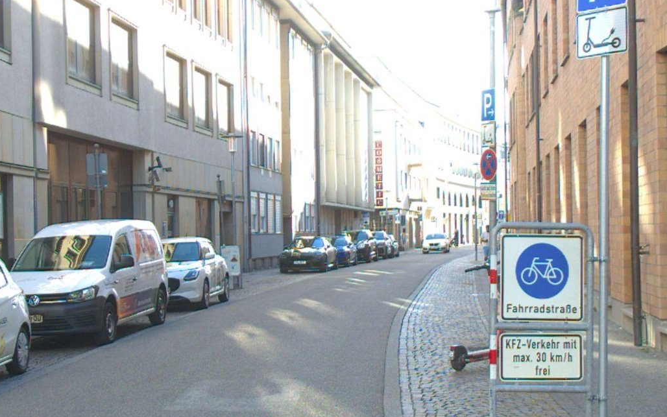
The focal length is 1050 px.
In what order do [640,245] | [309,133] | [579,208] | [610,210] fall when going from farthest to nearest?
1. [309,133]
2. [579,208]
3. [610,210]
4. [640,245]

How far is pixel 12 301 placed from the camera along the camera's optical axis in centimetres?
1199

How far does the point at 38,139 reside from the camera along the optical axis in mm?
22681

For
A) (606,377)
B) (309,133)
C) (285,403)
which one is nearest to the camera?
(285,403)

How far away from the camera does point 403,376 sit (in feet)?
37.6

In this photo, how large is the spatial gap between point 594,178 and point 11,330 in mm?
11851

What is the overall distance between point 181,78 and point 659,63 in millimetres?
23410

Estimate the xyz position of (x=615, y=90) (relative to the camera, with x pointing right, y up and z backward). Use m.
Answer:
(4.48, 1.79, -16.91)

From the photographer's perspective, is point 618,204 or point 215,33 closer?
point 618,204

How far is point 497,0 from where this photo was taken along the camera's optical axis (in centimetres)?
1413

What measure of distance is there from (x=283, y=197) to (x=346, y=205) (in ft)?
47.7

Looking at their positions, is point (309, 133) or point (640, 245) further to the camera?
point (309, 133)

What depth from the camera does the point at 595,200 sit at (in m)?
19.8

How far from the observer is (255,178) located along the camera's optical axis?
43.8m

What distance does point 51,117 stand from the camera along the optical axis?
75.7 ft

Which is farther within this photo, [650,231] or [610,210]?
[610,210]

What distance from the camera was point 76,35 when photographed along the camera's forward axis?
25.2 metres

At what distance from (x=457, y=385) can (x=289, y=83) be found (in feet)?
137

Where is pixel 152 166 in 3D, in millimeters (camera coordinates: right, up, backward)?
(-5391, 1191, -30954)

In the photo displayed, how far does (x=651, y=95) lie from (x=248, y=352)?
19.8 feet

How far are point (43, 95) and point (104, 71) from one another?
13.2ft

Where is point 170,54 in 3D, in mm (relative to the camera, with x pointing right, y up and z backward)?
(-5217, 4684, -33378)

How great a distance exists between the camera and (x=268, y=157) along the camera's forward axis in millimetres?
46335
